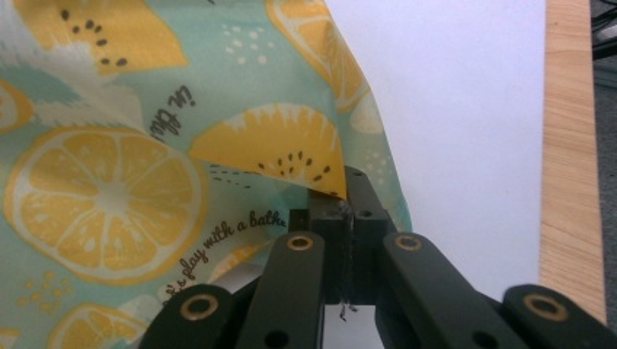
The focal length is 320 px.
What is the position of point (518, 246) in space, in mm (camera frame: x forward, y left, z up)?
(150, -101, -35)

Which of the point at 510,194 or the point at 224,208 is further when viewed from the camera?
the point at 510,194

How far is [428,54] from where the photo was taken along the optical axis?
0.20m

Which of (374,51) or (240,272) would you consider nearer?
(240,272)

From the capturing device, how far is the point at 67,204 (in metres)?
0.09

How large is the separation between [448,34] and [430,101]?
57mm

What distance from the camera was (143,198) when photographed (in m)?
0.10

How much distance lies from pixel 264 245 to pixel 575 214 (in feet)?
0.52

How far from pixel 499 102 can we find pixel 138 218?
0.630 ft

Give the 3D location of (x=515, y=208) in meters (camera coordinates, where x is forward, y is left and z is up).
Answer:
(0.158, -0.104, -0.017)

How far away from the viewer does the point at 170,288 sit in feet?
0.32

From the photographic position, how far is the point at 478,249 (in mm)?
149

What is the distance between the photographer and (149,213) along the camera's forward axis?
0.10 metres

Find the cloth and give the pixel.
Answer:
(146,146)

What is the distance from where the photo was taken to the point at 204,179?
0.305 feet

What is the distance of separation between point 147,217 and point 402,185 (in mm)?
117

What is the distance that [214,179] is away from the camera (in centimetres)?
9.3

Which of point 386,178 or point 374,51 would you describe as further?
point 374,51
